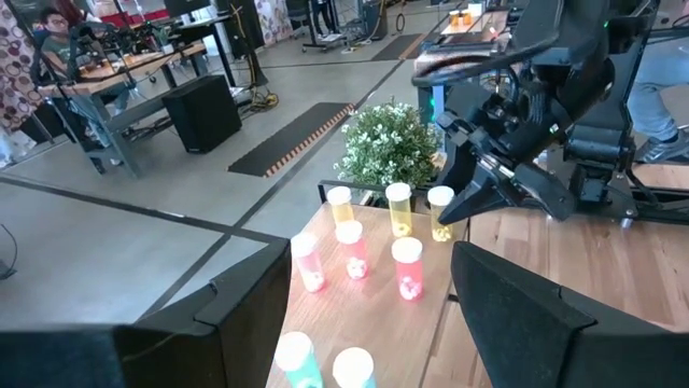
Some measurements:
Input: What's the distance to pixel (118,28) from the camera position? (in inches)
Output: 127.6
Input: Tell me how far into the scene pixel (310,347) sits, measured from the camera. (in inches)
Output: 9.8
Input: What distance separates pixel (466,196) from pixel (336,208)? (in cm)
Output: 14.6
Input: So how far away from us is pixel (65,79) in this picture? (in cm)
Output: 295.9
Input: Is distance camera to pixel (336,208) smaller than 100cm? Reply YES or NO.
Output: YES
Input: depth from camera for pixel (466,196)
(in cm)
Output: 34.4
